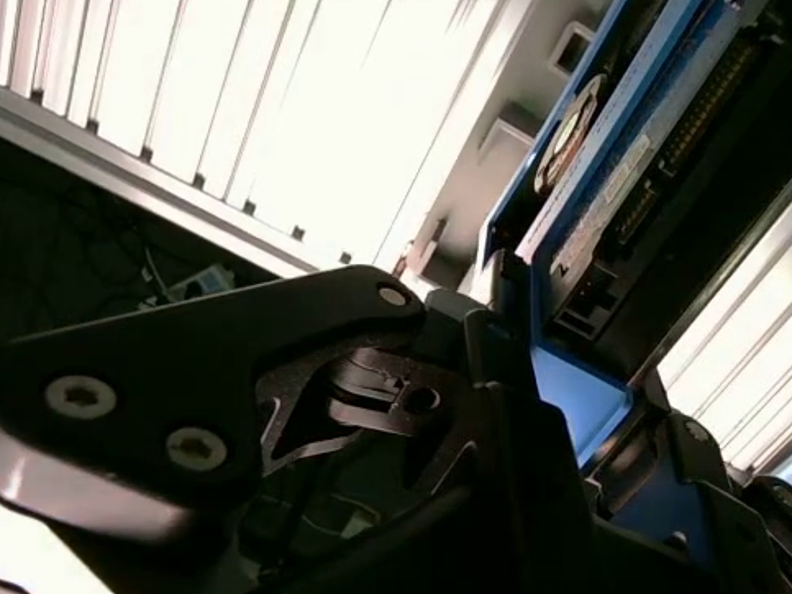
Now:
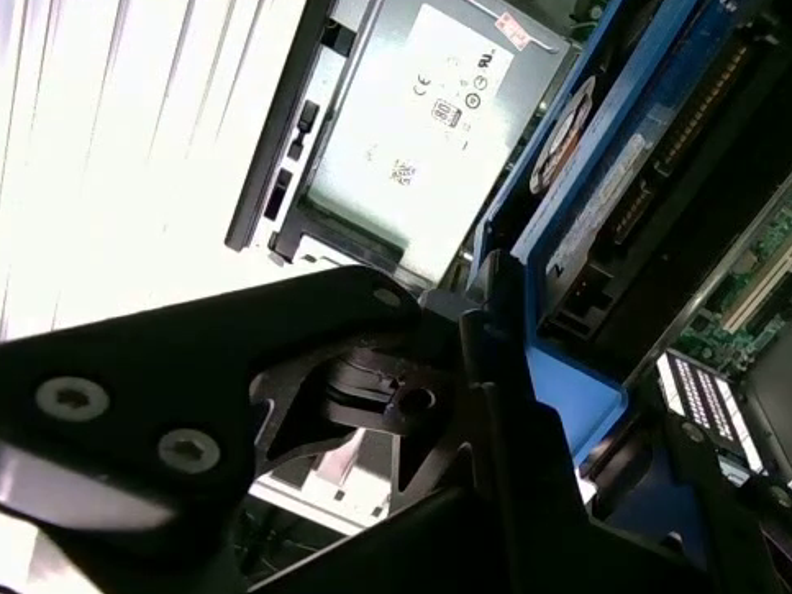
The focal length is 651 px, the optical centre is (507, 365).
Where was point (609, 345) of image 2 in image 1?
moved
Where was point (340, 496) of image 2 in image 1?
hidden
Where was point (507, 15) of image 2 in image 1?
out of view
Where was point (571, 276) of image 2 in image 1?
moved
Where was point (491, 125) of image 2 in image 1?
out of view
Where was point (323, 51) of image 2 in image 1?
out of view
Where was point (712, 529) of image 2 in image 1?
on the gripper
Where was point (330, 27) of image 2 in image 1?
out of view
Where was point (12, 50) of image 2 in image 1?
out of view
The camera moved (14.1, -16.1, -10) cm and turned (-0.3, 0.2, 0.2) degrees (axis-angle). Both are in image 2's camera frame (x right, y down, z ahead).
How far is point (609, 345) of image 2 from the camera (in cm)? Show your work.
Match in image 1: it moved, so can't triangulate
Estimated depth: about 13.9 cm
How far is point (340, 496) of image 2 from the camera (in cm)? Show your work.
Match in image 1: hidden, so can't triangulate
Estimated depth: about 63.2 cm
